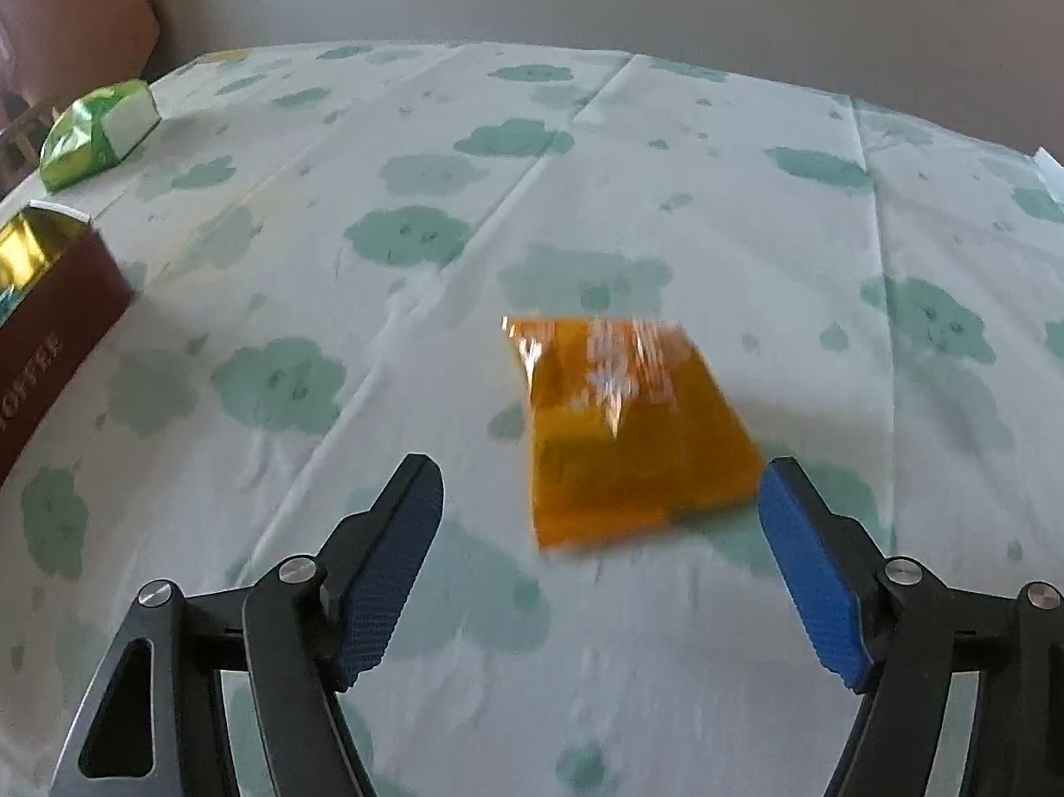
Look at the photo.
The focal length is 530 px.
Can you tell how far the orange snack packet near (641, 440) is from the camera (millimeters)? roughly 140 millimetres
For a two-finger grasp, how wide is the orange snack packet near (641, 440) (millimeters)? roughly 55 millimetres
